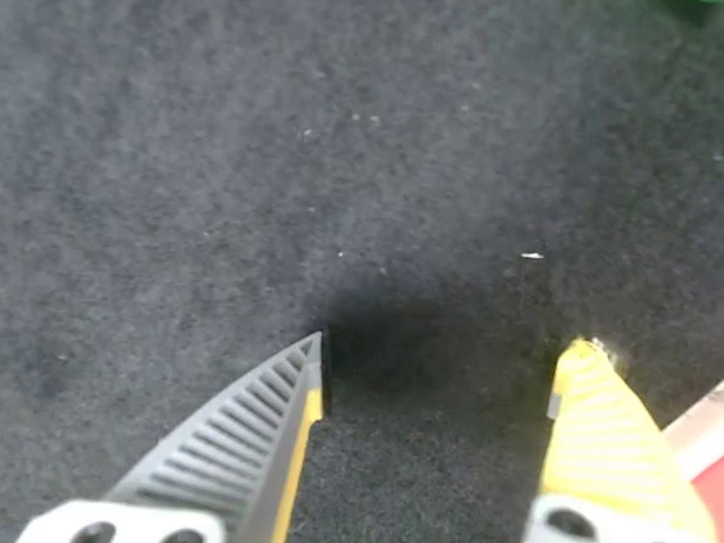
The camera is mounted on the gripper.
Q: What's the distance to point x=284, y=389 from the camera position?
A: About 4.0 inches.
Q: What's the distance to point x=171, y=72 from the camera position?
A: About 3.8 inches.
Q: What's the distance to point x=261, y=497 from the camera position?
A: About 3.1 inches.
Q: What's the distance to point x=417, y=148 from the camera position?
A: About 4.1 inches.
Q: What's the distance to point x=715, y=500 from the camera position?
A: About 5.5 inches.
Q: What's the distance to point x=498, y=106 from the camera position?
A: About 4.0 inches.
